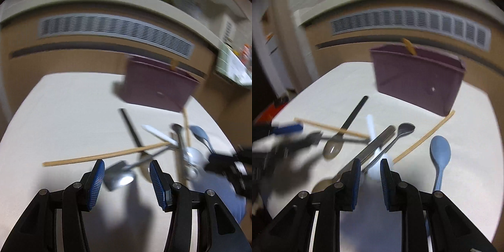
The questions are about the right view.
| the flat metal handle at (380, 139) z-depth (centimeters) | 18 |
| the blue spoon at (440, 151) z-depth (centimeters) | 15 |
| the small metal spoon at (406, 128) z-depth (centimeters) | 19 |
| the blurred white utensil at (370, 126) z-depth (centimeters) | 21 |
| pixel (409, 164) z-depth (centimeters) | 16 |
